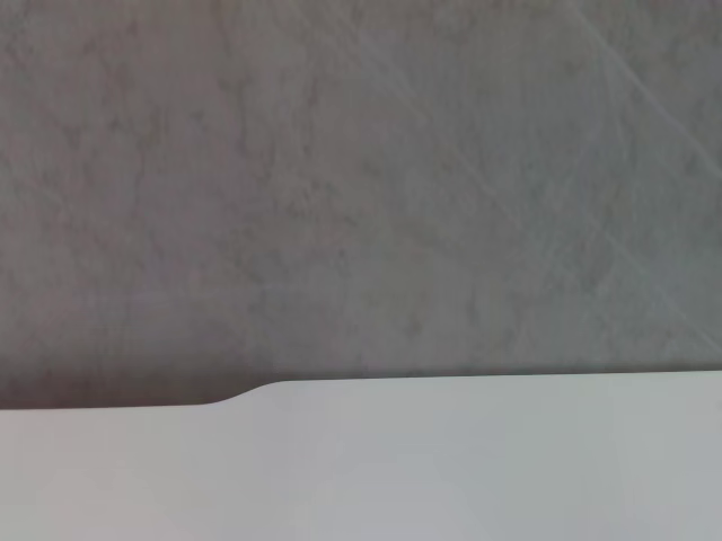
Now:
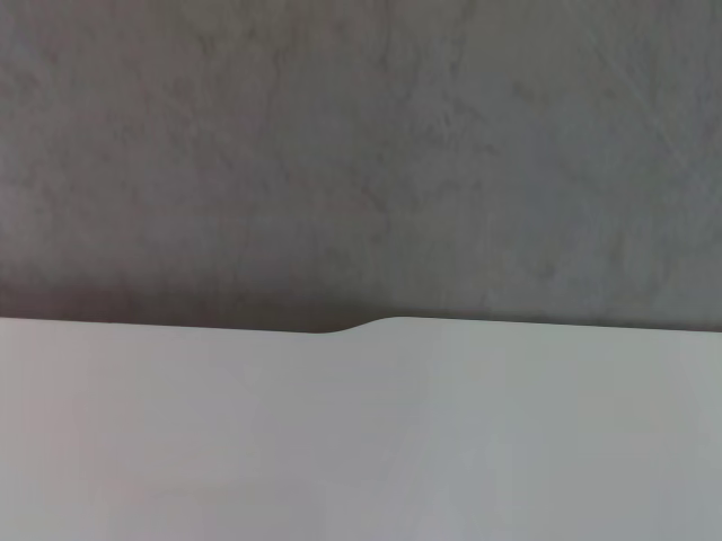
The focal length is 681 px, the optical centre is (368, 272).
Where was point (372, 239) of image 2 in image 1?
[249, 308]
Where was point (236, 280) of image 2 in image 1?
[118, 356]
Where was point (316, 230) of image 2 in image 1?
[194, 303]
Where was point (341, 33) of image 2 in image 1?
[200, 121]
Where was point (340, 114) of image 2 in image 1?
[206, 194]
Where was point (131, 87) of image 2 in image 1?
[0, 177]
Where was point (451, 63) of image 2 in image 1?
[304, 145]
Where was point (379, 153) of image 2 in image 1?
[247, 228]
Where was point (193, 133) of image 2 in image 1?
[65, 218]
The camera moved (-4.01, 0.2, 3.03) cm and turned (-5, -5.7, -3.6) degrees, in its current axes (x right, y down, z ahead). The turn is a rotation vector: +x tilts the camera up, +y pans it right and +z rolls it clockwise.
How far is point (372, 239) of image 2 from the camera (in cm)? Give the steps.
Same point in image 1: (249, 308)
Lens distortion: small
Corrected for the turn = (249, 308) rotated by (5, 5.7, 3.6) degrees = (318, 243)
Shift in x = 318 − 372 = -54 px
Pixels from centre = 318 − 368 = -50 px
Depth = (focal length × move right − pixels from centre × move ahead) ÷ shift = (681 × (-4.01) − (-50) × 3.03) ÷ (-54) = (-2730.81 − (-151.5)) ÷ (-54) = -2579.31 ÷ (-54) = 47.8 cm
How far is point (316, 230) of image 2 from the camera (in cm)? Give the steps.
Same point in image 1: (194, 303)
Lens distortion: small
Corrected for the turn = (194, 303) rotated by (5, 5.7, 3.6) degrees = (265, 235)
Shift in x = 265 − 316 = -51 px
Pixels from centre = 265 − 368 = -103 px
Depth = (focal length × move right − pixels from centre × move ahead) ÷ shift = (681 × (-4.01) − (-103) × 3.03) ÷ (-51) = (-2730.81 − (-312.09)) ÷ (-51) = -2418.72 ÷ (-51) = 47.4 cm
